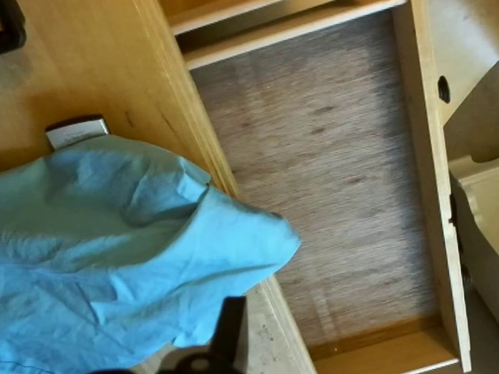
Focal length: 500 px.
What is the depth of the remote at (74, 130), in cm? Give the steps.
Real size ~ 5.2 cm
Endpoints: (47, 139), (105, 121)
Size in pixels = sqrt((105 - 47)**2 + (139 - 121)**2) = 61 px
Distance from the camera = focal length * real size / size in pixels = 500 * 5.2 / 61 = 42.6 cm
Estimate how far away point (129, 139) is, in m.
0.435
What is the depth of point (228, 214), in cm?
43.2
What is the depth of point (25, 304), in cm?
49.3
